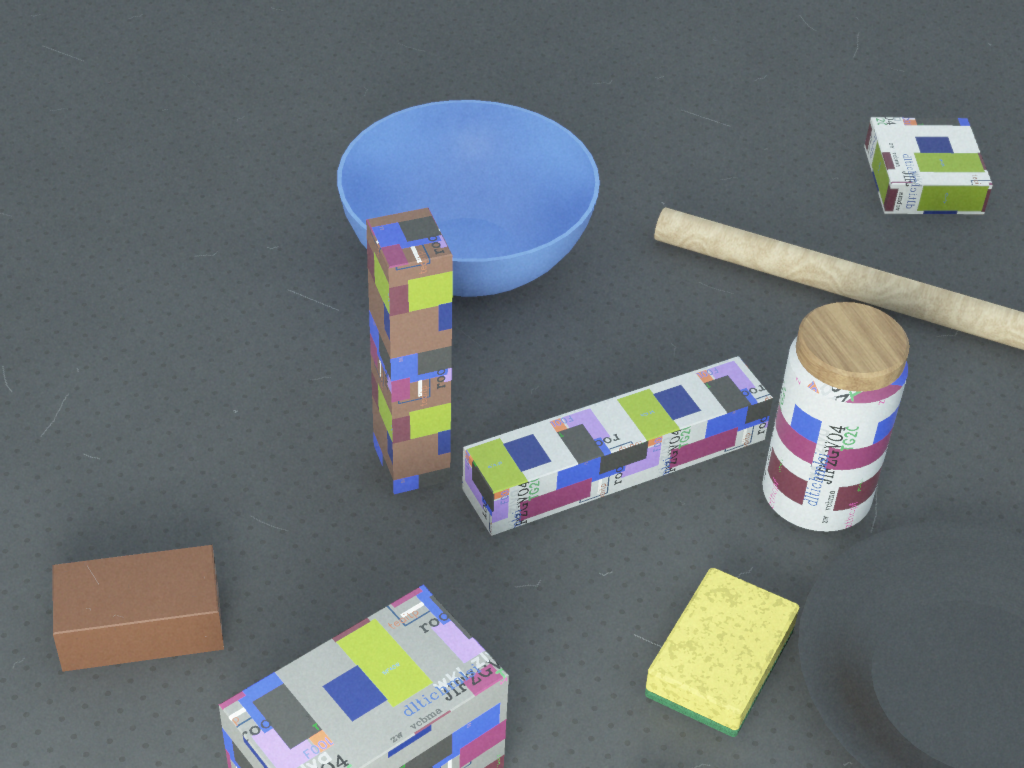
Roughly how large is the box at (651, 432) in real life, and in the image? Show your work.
Physical size: about 20.6 cm
Endpoints: (466, 494), (769, 394)
Apparent size = sqrt((769 - 466)^2 + (494 - 394)^2) = 319 px
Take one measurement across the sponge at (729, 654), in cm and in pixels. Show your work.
Physical size: about 6.0 cm
Endpoints: (675, 625), (768, 675)
Apparent size = sqrt((768 - 675)^2 + (675 - 625)^2) = 106 px
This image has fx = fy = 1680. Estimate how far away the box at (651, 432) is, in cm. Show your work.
Depth = focal length * physical size / apparent size = 1680 * 20.6 / 319 = 108.5 cm
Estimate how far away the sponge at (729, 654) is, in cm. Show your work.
Depth = focal length * physical size / apparent size = 1680 * 6.0 / 106 = 95.1 cm
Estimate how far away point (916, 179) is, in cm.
126.9
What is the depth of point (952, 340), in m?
1.187
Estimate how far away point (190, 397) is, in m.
1.121
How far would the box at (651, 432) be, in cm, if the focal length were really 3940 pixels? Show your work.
Depth = focal length * physical size / apparent size = 3940 * 20.6 / 319 = 254.4 cm
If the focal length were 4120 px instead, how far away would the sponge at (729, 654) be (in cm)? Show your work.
Depth = focal length * physical size / apparent size = 4120 * 6.0 / 106 = 233.2 cm
